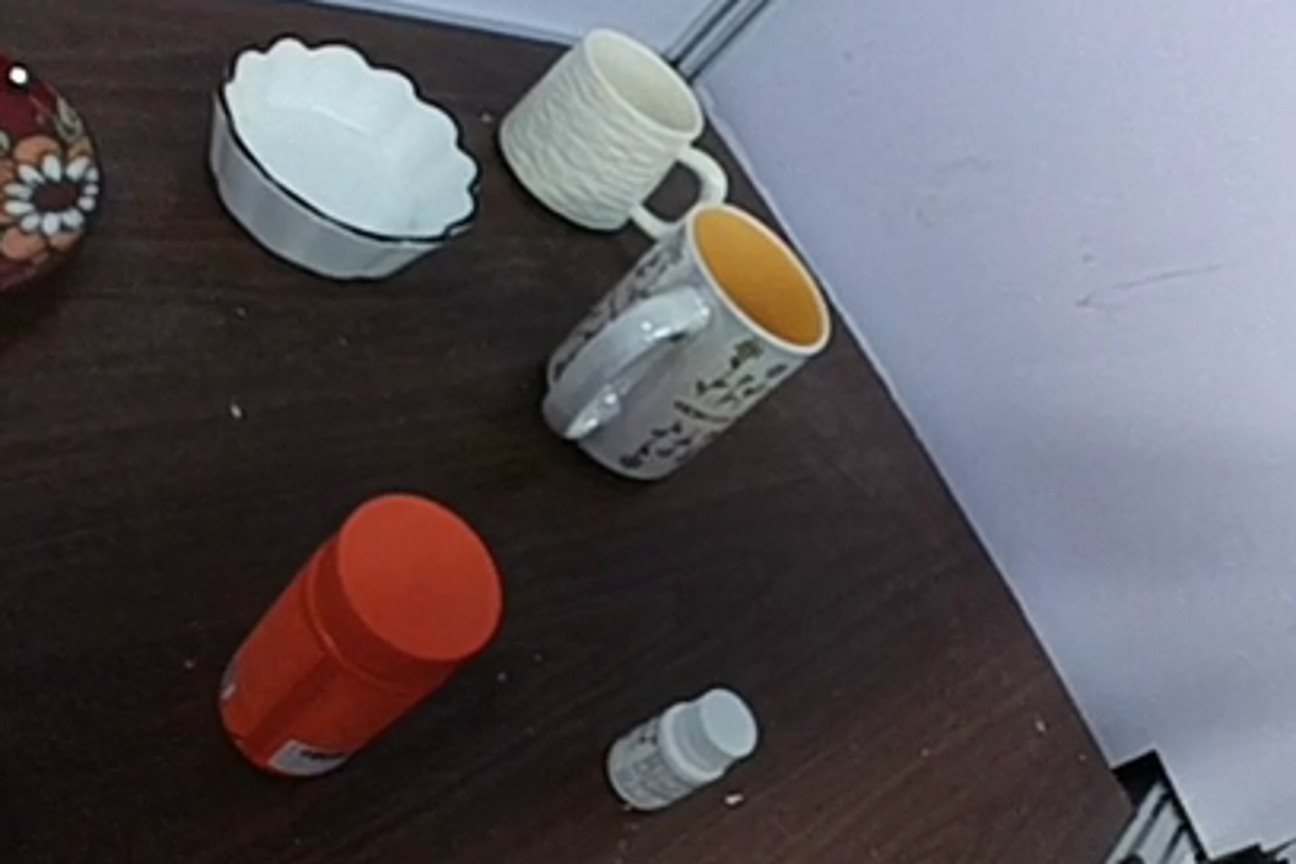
depth from camera for the orange bottle at (x=395, y=598)
Round it. Spell it out.
Twenty-eight centimetres
From this photo, how wide is the orange bottle at (x=395, y=598)? Round it. Spell it out.
Five centimetres
The small white bottle at (x=684, y=748) width? Round it. Spell it out.
Three centimetres
how far apart the small white bottle at (x=684, y=748) and the orange bottle at (x=395, y=598)
Round it. Spell it out.
Sixteen centimetres
Is the white bowl or the small white bottle at (x=684, y=748) the nearer one?
The small white bottle
